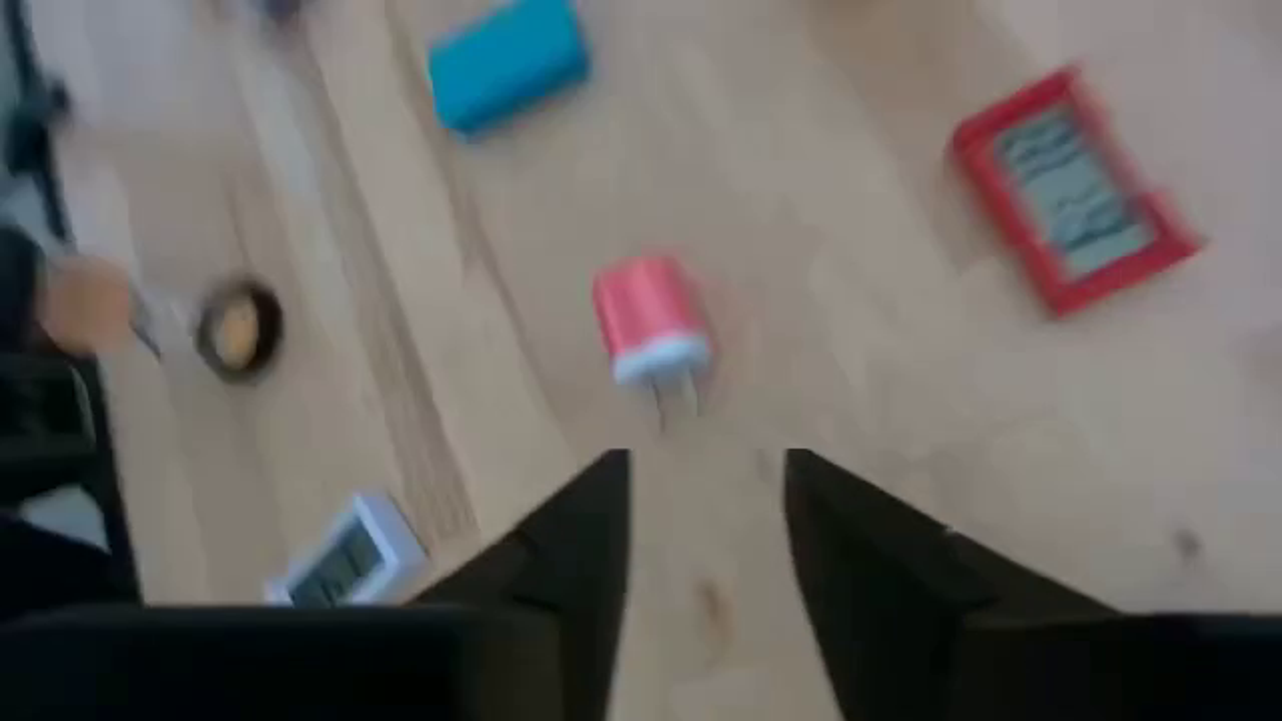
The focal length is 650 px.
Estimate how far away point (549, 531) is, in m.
0.073
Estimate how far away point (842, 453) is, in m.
0.197
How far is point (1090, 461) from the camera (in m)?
0.174
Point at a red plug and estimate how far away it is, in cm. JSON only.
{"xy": [652, 323], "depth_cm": 19.3}
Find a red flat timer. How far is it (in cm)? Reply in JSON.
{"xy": [1072, 165], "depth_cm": 17.4}
